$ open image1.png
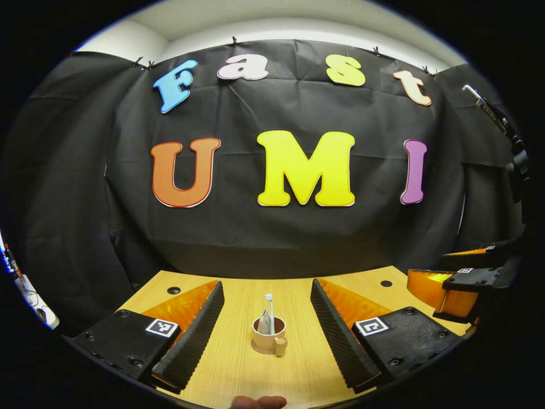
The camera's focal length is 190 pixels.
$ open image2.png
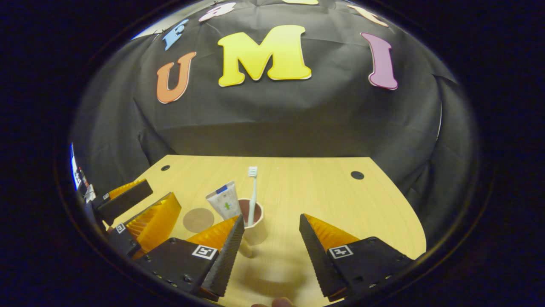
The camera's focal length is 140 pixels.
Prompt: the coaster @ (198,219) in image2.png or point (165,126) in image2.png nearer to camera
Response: The coaster @ (198,219) in image2.png.

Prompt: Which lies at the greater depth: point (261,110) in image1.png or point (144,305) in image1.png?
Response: Point (261,110) in image1.png.

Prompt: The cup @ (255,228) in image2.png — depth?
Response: 7.4 inches.

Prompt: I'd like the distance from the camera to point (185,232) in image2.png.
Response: 9.1 inches.

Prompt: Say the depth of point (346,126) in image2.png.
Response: 17.8 inches.

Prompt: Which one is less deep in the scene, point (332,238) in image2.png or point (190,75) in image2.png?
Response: Point (332,238) in image2.png.

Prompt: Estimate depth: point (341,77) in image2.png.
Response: 13.8 inches.

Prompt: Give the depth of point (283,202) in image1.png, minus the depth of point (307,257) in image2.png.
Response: 16.6 inches.

